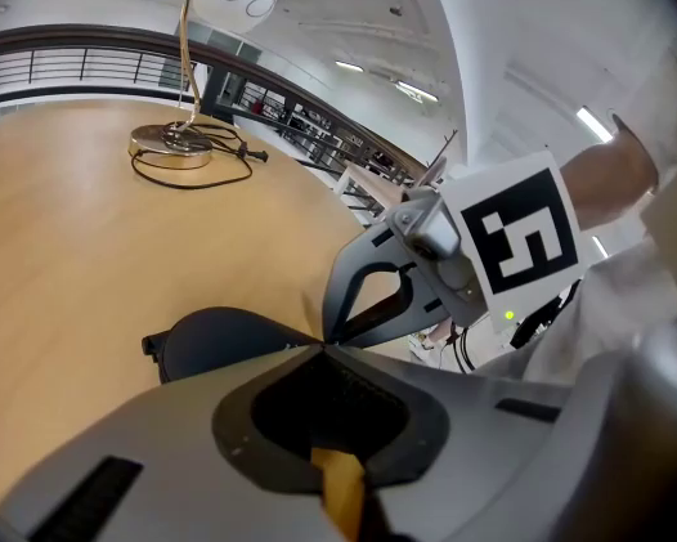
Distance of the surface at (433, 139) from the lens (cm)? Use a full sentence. The camera is separated from the surface at (433, 139) by 417.8 cm.
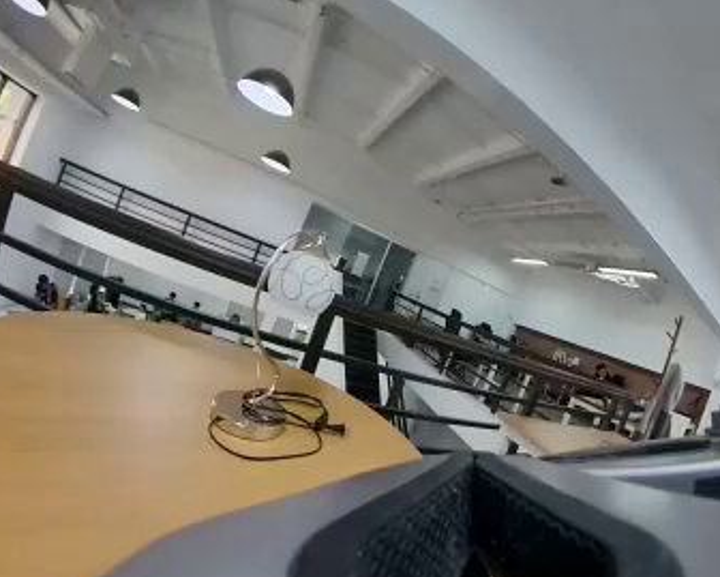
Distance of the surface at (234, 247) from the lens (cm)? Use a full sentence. The camera is separated from the surface at (234, 247) by 560.2 cm.
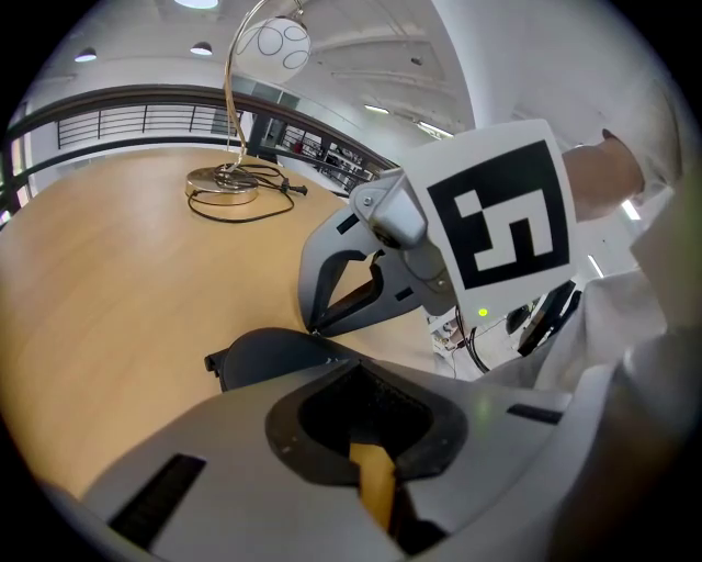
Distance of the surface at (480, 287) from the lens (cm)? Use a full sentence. The camera is separated from the surface at (480, 287) by 8.2 cm.
